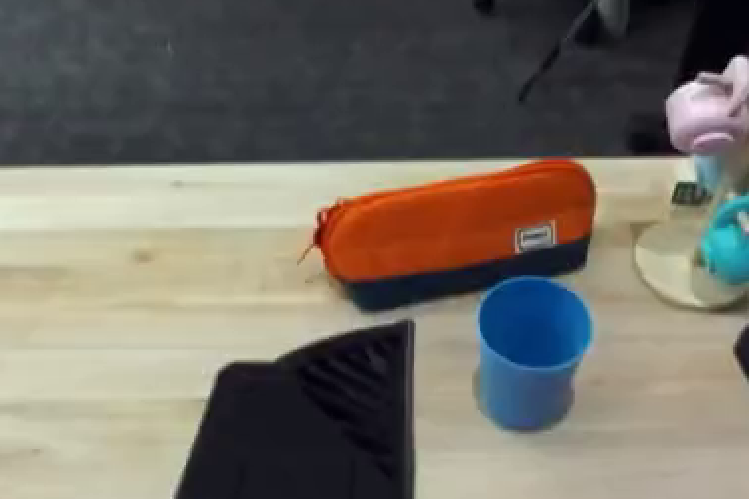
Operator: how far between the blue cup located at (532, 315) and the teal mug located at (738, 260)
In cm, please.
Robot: Approximately 16.7 cm.
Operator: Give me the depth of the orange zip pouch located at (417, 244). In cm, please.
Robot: Approximately 57.4 cm.
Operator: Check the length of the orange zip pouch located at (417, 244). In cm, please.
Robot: Approximately 22.6 cm.
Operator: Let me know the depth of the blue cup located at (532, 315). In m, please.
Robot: Approximately 0.521 m.
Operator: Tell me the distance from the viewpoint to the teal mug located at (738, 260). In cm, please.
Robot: Approximately 54.6 cm.
